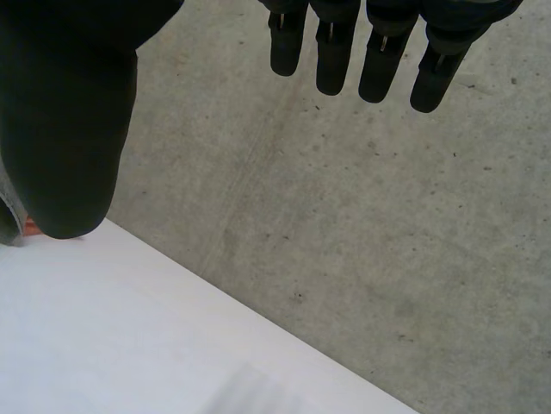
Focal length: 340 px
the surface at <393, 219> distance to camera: 0.63 meters
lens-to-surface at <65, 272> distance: 0.52 meters
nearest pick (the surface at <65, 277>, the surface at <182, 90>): the surface at <65, 277>
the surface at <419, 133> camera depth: 0.61 meters
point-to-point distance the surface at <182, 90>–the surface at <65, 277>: 0.45 meters
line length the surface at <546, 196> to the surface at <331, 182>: 0.36 meters
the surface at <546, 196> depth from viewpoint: 0.56 meters
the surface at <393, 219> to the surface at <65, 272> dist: 0.56 meters
